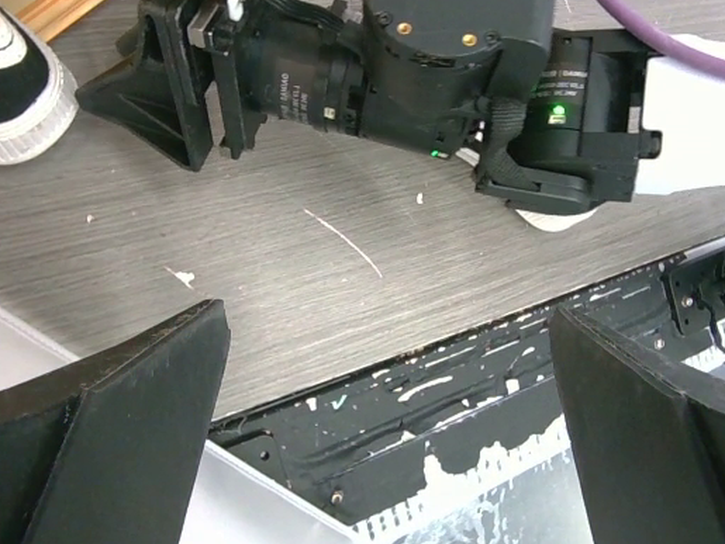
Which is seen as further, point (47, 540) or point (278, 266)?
point (278, 266)

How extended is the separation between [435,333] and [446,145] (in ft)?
0.72

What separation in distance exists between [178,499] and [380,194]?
335mm

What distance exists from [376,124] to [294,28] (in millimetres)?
56

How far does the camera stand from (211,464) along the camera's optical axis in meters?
0.38

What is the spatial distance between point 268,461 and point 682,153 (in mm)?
319

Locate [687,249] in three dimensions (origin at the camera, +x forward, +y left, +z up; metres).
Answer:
(0.560, -0.344, 0.024)

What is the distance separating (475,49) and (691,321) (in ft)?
1.63

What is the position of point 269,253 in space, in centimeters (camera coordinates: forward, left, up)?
(40.0, 6.6, 1.3)

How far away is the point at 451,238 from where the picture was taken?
0.46 m

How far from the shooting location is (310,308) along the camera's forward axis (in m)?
0.41

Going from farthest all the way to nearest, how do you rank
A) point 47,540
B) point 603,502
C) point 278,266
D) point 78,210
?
point 278,266, point 78,210, point 603,502, point 47,540

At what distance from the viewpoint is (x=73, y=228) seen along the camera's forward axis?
14.02 inches

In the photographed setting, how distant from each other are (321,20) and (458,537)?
39.6 centimetres

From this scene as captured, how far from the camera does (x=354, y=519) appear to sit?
0.41 metres

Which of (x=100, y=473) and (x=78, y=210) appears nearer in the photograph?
(x=100, y=473)

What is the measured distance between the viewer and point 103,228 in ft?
1.19

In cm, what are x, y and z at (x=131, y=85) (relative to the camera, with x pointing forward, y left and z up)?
(27.9, 11.6, 9.4)

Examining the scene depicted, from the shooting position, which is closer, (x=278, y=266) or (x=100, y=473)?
(x=100, y=473)

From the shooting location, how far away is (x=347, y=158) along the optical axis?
0.42 metres

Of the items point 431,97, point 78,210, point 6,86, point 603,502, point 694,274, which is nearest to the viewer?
point 603,502

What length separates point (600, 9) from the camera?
52.7cm

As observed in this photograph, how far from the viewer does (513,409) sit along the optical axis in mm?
469
